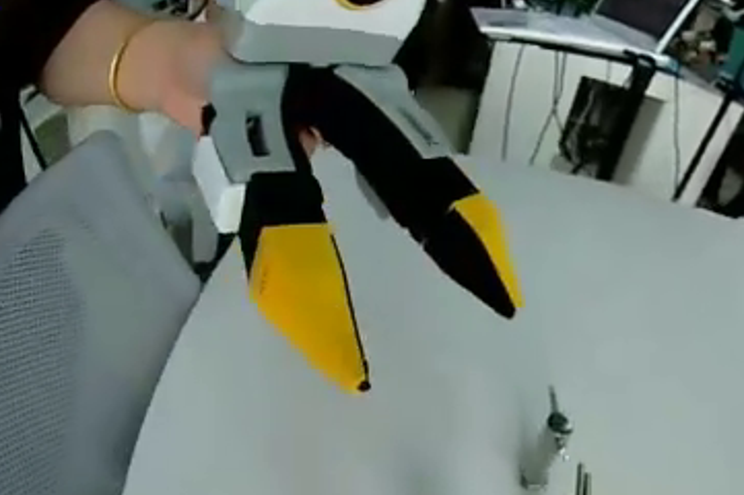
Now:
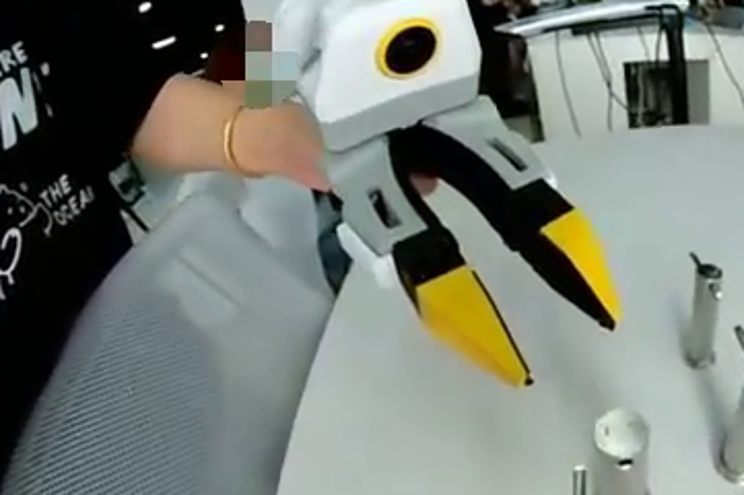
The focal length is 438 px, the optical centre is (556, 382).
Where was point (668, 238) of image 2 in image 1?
[543, 317]
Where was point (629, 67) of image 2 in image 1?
[586, 81]
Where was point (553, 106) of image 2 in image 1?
[497, 94]
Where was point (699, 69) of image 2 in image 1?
[653, 108]
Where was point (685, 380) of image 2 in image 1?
[513, 485]
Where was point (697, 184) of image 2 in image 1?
[594, 258]
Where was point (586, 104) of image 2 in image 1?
[529, 102]
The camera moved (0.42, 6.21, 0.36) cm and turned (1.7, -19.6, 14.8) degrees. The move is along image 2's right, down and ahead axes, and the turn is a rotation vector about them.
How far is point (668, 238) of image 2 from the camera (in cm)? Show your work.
In image 1: (543, 317)
Lens distortion: too large to triangulate
Depth by eye: about 32.7 cm
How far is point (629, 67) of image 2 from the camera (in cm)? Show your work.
In image 1: (586, 81)
Lens distortion: too large to triangulate
Depth by eye: about 160.7 cm
